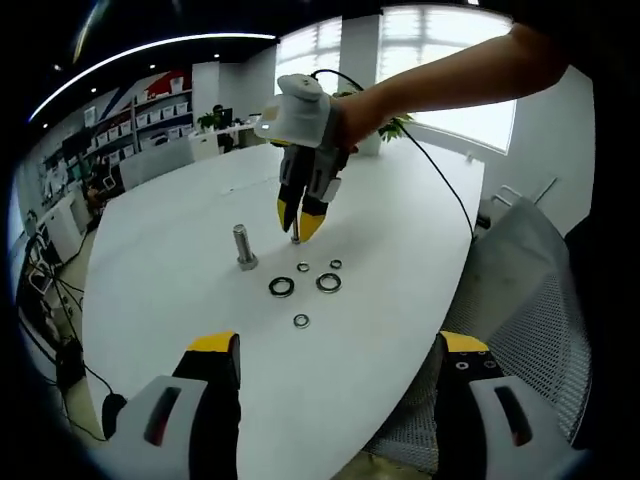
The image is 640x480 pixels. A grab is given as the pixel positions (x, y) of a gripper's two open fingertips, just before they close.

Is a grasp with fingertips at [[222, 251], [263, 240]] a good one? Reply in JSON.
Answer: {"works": true}

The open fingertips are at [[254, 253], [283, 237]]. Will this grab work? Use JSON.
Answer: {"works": false, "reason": "misses"}

